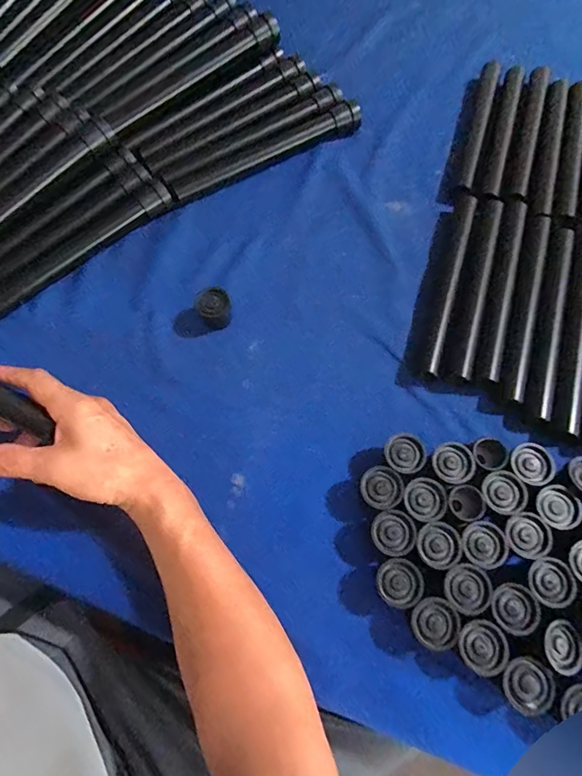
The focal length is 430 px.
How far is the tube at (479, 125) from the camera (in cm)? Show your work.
Edges: (492, 61), (461, 188)
Actual size ≈ 16.2 cm
Apparent size = √((492 − 461)² + (188 − 61)²) = 131 px
Distance = focal length × actual size ÷ apparent size = 430 × 16.2 ÷ 131 = 53.2 cm
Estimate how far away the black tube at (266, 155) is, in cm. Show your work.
Edges: (174, 192), (360, 110)
Actual size ≈ 24.4 cm
Apparent size = √((360 − 174)² + (192 − 110)²) = 203 px
Distance = focal length × actual size ÷ apparent size = 430 × 24.4 ÷ 203 = 51.7 cm
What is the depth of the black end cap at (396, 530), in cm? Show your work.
Edges: (393, 509), (392, 557)
Actual size ≈ 4.0 cm
Apparent size = √((393 − 392)² + (557 − 509)²) = 48 px
Distance = focal length × actual size ÷ apparent size = 430 × 4.0 ÷ 48 = 35.8 cm
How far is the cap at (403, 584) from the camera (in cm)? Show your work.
Edges: (400, 558), (400, 610)
Actual size ≈ 4.2 cm
Apparent size = 610 − 558 = 52 px
Distance = focal length × actual size ÷ apparent size = 430 × 4.2 ÷ 52 = 34.7 cm
